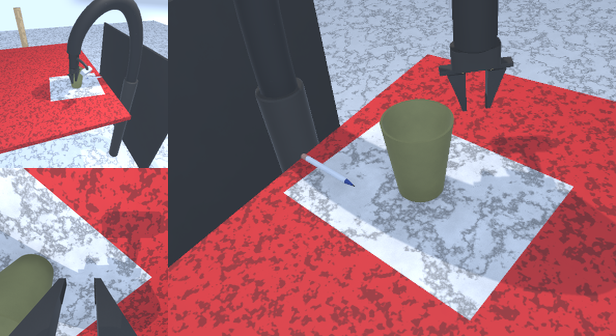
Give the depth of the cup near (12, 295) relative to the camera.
118 mm
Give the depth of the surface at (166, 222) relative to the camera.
184 mm
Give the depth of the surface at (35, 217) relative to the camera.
180 mm
